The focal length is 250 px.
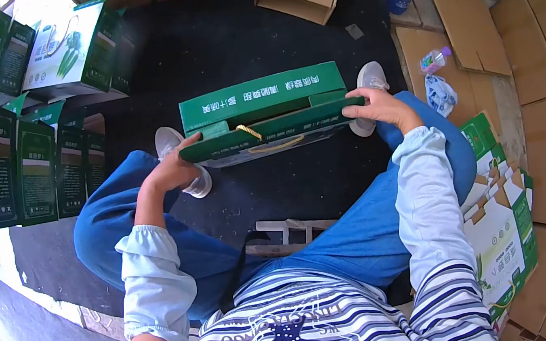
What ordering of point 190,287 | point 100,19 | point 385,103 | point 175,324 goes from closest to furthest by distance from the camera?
point 175,324 → point 190,287 → point 385,103 → point 100,19

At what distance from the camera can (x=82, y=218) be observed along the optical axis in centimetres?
30.4

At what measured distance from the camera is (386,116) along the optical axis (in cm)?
38.1

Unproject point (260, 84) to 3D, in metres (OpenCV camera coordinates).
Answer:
(-0.024, -0.176, 0.488)

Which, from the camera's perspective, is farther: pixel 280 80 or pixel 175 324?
pixel 280 80

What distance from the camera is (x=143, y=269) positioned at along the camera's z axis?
28.5 cm

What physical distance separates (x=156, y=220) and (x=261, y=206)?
426 mm

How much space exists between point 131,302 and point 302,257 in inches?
12.41

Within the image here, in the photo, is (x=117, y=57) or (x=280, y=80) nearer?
(x=280, y=80)

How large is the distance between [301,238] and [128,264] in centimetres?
53.7

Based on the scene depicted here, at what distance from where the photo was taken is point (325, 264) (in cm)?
43.6

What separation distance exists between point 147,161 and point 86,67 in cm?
33.9

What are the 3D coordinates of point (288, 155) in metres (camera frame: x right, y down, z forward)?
(0.048, -0.044, 0.757)

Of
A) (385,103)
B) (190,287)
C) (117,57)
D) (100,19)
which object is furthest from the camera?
(117,57)

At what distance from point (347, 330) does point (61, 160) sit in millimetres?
743

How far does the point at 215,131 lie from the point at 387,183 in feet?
1.140

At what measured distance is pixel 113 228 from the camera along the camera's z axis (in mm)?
310

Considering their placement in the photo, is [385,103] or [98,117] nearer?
[385,103]

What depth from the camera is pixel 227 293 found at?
1.288 feet

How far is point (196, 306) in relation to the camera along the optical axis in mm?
391

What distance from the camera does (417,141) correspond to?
0.331 meters

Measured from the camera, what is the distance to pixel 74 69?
47.4 centimetres

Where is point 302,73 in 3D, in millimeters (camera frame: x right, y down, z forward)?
(63, -202, 489)
